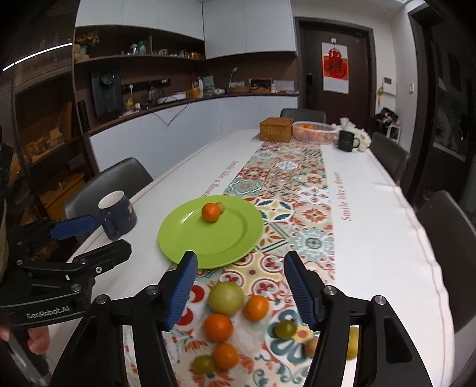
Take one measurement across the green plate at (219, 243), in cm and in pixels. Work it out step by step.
Actual span ~ 21.3 cm
Edge pixels: (158, 240), (263, 223)
Span in the image = sqrt((263 - 158)**2 + (240 - 223)**2) = 106 px
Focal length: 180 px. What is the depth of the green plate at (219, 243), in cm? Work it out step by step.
Depth = focal length * actual span / span in the image = 180 * 21.3 / 106 = 36.2 cm
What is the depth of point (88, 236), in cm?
39.6
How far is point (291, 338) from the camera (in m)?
0.191
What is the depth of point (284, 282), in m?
0.269
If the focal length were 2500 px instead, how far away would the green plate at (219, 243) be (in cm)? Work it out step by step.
Depth = focal length * actual span / span in the image = 2500 * 21.3 / 106 = 502.4 cm
